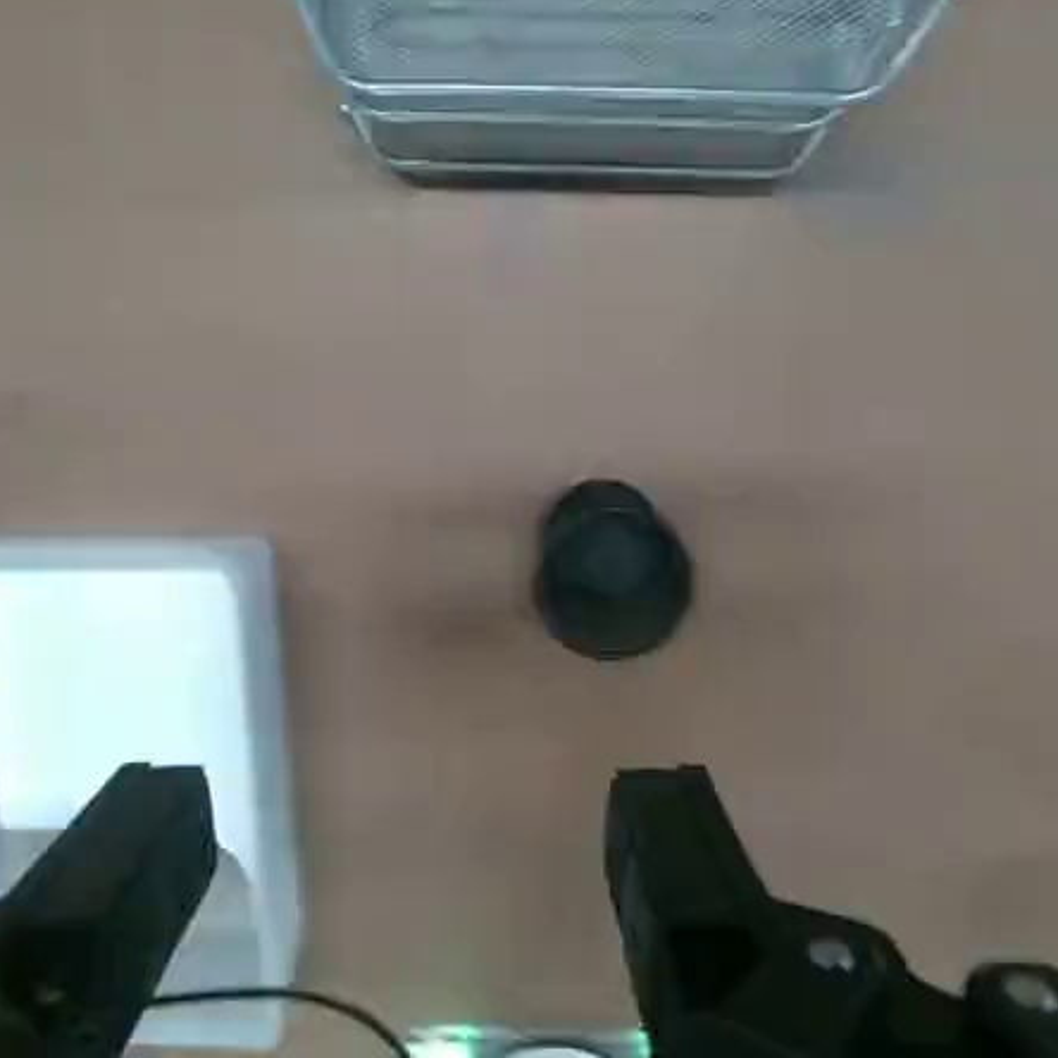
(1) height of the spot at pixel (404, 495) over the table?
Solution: 0.000 m
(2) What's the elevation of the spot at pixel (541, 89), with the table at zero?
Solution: 0.165 m
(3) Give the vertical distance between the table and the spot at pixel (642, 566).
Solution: 0.104 m
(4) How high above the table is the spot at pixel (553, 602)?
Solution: 0.100 m
